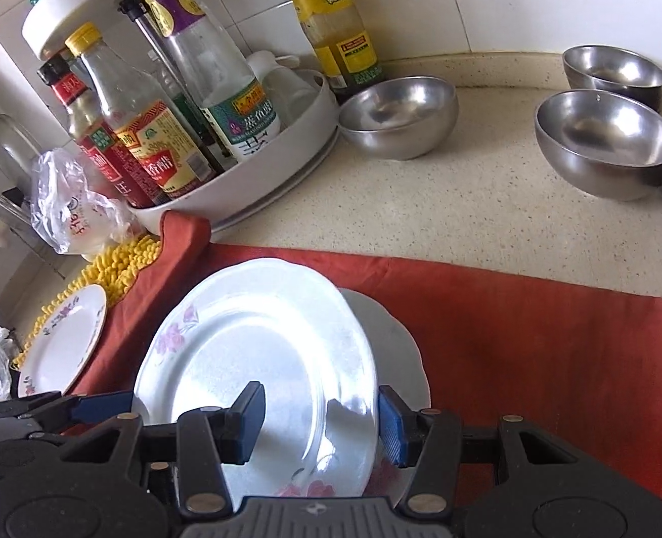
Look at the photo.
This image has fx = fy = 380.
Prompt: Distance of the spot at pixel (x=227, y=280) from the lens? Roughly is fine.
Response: 20 cm from the camera.

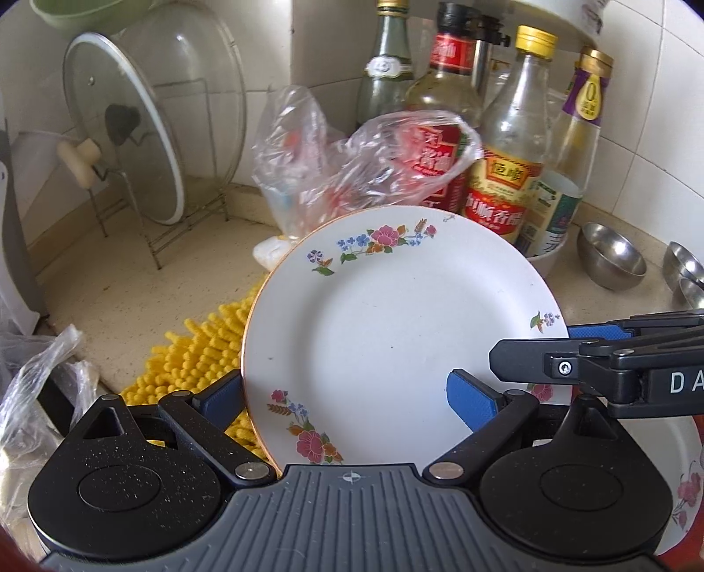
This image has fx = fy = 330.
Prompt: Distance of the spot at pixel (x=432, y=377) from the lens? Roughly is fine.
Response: 15 cm from the camera.

